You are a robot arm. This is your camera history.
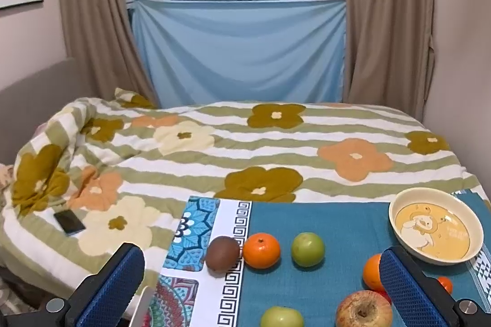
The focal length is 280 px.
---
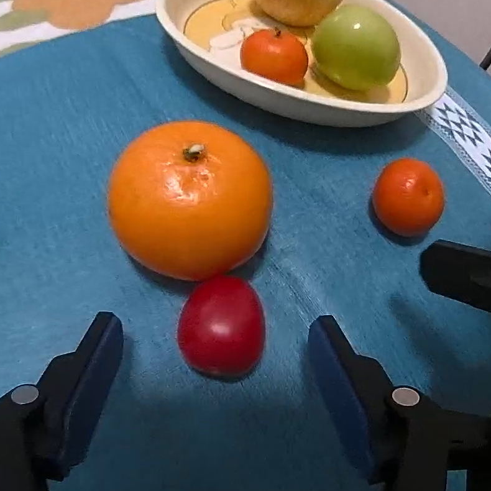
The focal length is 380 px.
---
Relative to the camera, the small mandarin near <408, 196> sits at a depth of 152 mm.
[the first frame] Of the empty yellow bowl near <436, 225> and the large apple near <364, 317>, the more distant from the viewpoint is the empty yellow bowl.
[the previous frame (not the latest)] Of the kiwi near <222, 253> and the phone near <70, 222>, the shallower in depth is the kiwi.
